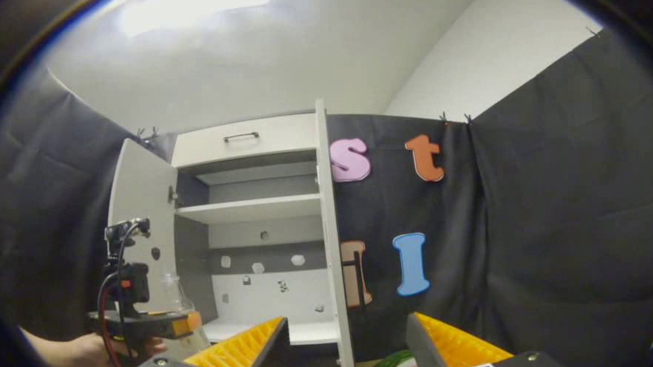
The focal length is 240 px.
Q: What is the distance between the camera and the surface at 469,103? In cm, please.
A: 127.9 centimeters
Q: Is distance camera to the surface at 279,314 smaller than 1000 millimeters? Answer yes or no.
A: yes
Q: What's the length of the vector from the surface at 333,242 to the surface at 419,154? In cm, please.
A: 92.6 centimeters
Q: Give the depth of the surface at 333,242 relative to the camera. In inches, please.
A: 14.6 inches
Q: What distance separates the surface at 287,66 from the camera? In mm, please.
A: 1921 millimeters
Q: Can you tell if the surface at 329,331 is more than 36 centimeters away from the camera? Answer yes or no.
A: yes
